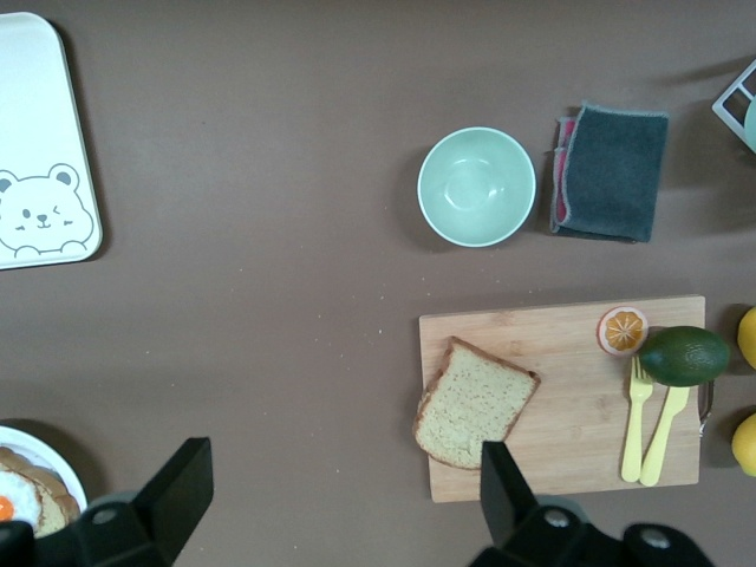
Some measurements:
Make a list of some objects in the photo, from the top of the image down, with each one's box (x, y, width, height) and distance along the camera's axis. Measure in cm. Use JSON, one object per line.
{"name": "white bear tray", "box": [0, 13, 102, 256], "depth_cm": 52.8}
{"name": "dark teal cloth", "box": [552, 105, 117, 137], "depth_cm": 49.6}
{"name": "mint green bowl", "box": [418, 128, 118, 119], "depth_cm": 50.5}
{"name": "wooden cutting board", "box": [419, 295, 286, 207], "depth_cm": 55.3}
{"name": "orange slice", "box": [598, 306, 51, 50], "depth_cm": 52.4}
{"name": "green avocado", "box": [638, 326, 92, 61], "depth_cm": 47.5}
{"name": "bread slice", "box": [413, 337, 128, 133], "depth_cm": 52.6}
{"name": "yellow fork", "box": [621, 357, 32, 125], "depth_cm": 53.0}
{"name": "yellow knife", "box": [640, 387, 50, 100], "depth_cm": 53.7}
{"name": "white plate", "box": [0, 426, 87, 85], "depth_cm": 55.5}
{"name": "bread slice", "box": [0, 447, 80, 90], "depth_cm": 55.2}

